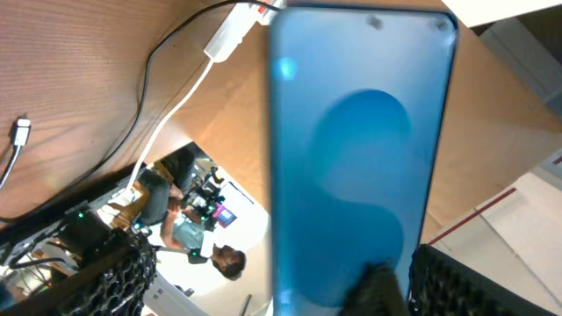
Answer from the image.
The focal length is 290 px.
Gripper-frame vertical error to the phone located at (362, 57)?
Answer:
Up: 6.0 centimetres
In this picture, how far from the camera is the phone?
Answer:
Approx. 10.1 centimetres
Lateral offset, tool tip to the phone?
Answer:
Right: 2.9 centimetres
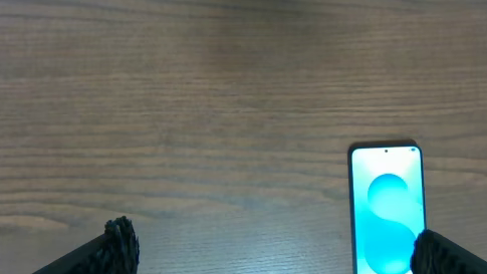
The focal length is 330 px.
In this picture, how far from the camera is the phone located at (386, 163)?
Answer:
Approx. 32.5 centimetres
Lateral offset, tool tip to the phone?
Answer:
Right: 11.1 centimetres
